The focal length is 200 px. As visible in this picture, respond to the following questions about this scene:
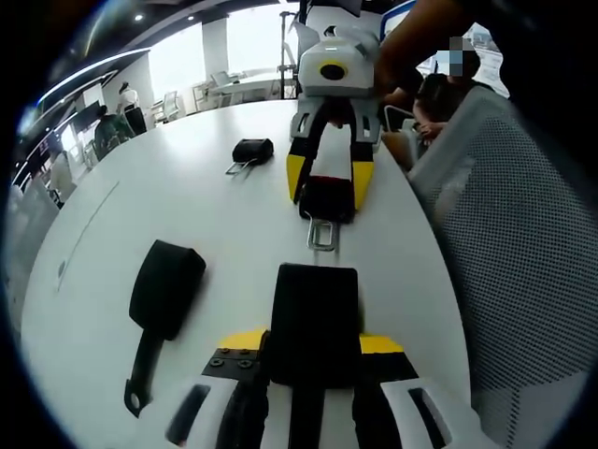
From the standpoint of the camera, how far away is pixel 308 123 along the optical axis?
0.193 m

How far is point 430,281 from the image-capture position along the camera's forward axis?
0.482 feet

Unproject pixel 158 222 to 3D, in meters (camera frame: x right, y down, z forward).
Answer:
(-0.186, -0.021, 0.194)

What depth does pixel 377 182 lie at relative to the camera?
232 mm

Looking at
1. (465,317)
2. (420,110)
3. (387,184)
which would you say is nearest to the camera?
(465,317)

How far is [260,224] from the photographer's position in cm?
18.8

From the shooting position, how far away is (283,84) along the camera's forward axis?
1303 mm

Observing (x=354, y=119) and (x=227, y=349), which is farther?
(x=354, y=119)

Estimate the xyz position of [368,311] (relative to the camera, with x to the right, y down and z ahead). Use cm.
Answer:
(4.5, 5.3, 13.4)

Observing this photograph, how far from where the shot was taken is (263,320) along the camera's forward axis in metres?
0.130

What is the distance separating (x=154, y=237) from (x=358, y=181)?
233 mm

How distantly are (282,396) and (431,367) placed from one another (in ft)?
0.350

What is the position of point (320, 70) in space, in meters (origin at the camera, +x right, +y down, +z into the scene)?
(0.013, -0.166, 0.143)

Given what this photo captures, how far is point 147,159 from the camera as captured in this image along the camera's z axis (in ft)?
1.097

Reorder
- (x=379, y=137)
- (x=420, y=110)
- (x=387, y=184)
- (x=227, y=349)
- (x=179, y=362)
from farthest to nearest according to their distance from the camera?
(x=420, y=110), (x=387, y=184), (x=379, y=137), (x=179, y=362), (x=227, y=349)

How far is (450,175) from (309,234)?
0.194 meters

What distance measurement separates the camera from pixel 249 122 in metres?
0.403

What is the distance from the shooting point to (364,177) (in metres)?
0.180

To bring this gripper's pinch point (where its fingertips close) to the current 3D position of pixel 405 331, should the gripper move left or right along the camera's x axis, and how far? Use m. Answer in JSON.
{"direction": "right", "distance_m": 0.069}

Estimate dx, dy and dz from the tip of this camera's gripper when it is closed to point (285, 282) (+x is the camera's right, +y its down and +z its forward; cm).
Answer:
(-1.7, -3.4, -0.2)

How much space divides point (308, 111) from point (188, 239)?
0.631 feet

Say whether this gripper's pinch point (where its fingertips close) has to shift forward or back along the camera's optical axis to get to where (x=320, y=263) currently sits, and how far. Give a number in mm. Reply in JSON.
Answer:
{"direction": "forward", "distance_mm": 45}

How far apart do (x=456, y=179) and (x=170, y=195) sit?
0.377 m

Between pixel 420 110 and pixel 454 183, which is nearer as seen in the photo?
pixel 454 183

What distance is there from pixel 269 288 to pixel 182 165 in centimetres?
29.1

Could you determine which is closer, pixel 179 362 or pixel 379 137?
pixel 179 362

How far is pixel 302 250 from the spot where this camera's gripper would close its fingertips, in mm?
73
